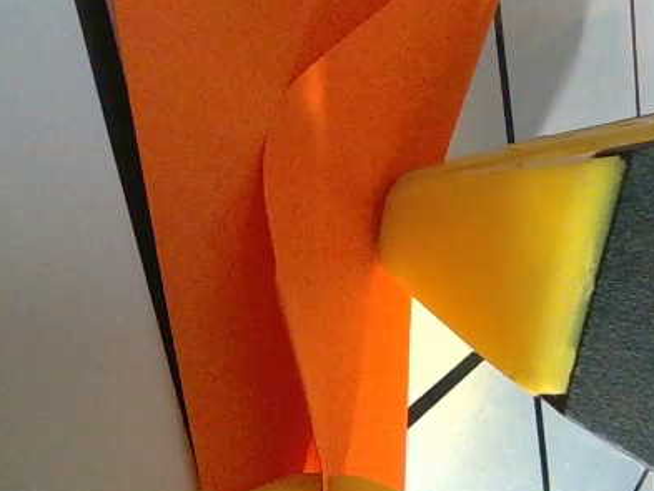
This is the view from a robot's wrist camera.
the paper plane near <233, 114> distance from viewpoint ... 9 centimeters
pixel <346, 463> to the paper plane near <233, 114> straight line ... 6 centimeters
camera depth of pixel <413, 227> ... 10 centimeters
